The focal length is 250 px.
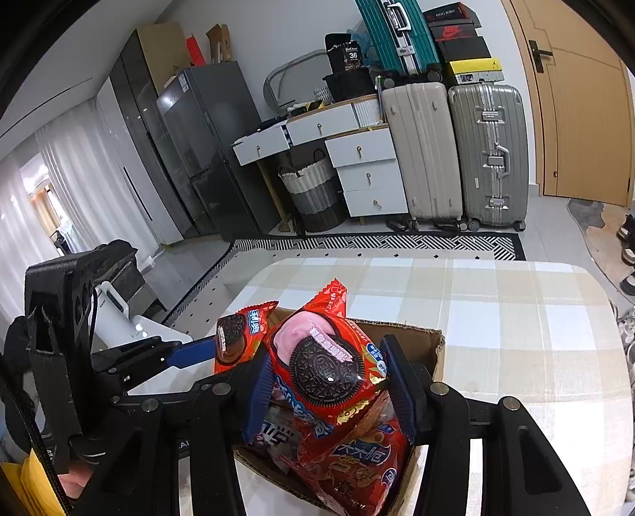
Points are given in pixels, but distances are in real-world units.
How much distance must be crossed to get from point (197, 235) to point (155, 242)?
98.8cm

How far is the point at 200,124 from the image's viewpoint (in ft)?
5.121

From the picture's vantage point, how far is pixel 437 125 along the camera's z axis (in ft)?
3.435

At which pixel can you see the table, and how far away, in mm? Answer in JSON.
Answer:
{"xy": [503, 323], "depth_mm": 242}

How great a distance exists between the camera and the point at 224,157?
1.660 meters

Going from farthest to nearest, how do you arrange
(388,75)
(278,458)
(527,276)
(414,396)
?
(388,75) → (527,276) → (278,458) → (414,396)

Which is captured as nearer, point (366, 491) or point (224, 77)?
point (366, 491)

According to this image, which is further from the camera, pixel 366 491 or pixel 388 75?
pixel 388 75

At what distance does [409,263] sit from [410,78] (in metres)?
1.177

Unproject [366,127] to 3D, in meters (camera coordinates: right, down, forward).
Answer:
(0.257, -0.716, 1.231)

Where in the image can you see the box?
(435, 348)

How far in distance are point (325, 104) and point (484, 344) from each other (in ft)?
4.764

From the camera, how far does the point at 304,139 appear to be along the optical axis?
1.369 m

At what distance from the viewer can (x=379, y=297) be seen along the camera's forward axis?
14.79 inches

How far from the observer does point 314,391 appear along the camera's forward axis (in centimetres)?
9.3

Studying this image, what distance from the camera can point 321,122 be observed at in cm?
127.4

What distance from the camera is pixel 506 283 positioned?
0.288 meters

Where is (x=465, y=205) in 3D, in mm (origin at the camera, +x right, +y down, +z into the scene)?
(829, -315, 1236)

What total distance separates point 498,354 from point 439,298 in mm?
121
